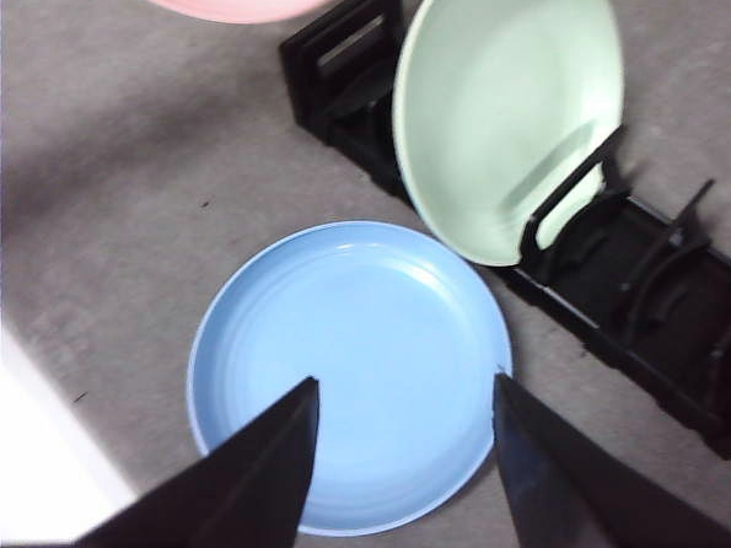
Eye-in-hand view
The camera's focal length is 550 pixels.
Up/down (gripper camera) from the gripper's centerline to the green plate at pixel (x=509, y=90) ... Up.
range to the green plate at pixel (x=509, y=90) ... 373mm.
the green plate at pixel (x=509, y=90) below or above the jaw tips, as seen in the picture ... Above.
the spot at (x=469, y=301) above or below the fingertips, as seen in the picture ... Above.
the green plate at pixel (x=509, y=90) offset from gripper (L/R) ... Right: 71mm.
